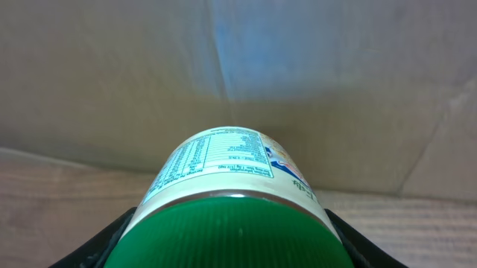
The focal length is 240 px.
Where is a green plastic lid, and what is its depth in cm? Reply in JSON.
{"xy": [212, 231], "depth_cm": 5.6}
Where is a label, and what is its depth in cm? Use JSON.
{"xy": [227, 151], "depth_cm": 8.8}
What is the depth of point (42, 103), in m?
0.244
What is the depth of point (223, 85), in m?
0.172
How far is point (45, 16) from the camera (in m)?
0.163
